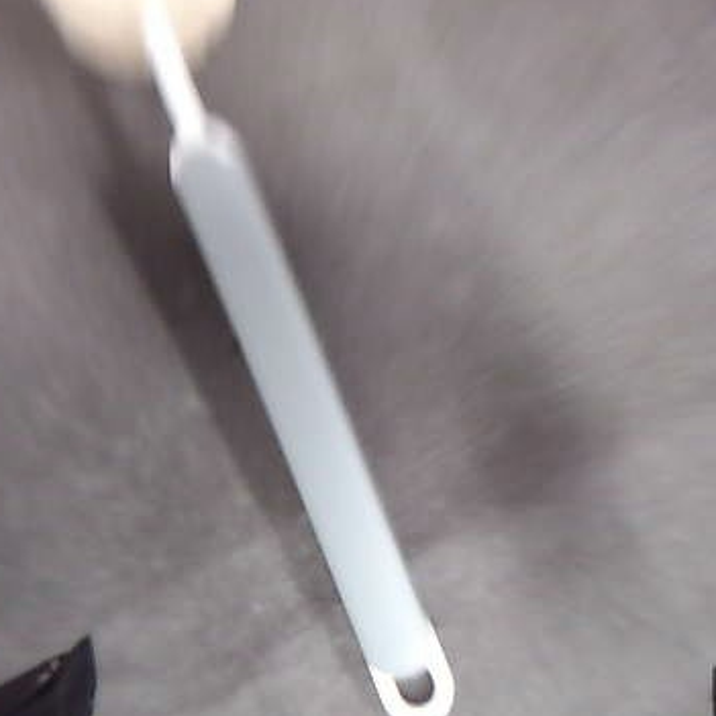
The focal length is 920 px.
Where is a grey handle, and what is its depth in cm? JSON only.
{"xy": [296, 402], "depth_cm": 25.0}
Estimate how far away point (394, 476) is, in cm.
25.7
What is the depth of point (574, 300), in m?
0.271
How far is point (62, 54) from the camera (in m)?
0.272
